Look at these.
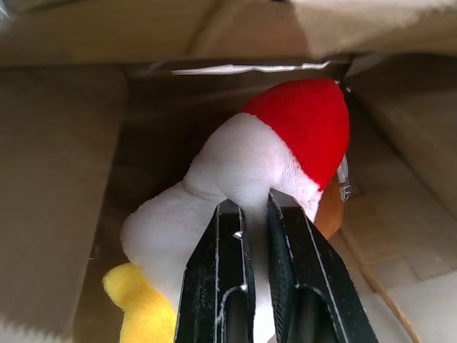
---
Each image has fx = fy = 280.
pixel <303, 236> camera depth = 0.071 m.
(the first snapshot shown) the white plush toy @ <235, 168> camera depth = 0.096 m.
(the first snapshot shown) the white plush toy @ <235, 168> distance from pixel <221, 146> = 0.013 m.
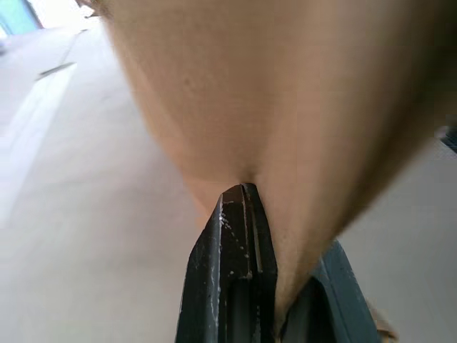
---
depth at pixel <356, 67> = 0.070 m.
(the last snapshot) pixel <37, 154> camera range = 0.283 m.
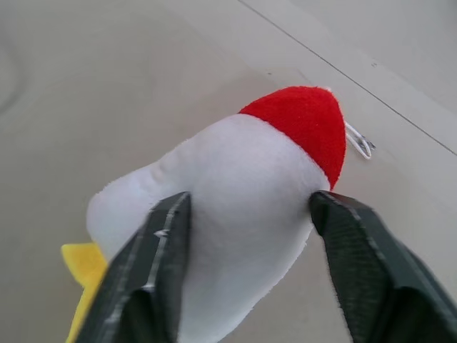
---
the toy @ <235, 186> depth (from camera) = 0.091 m.
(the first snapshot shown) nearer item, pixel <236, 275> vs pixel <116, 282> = Pixel <236, 275>.
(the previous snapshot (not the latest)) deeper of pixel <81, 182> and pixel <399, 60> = Pixel <81, 182>.
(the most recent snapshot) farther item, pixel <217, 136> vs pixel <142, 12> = Pixel <142, 12>.
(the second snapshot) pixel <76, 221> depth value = 0.210 m.
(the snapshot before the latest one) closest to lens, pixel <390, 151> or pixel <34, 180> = Pixel <390, 151>.
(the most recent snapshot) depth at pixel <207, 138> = 0.105 m.
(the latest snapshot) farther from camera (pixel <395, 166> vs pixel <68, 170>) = Pixel <395, 166>.
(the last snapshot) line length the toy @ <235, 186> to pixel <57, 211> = 0.082 m.
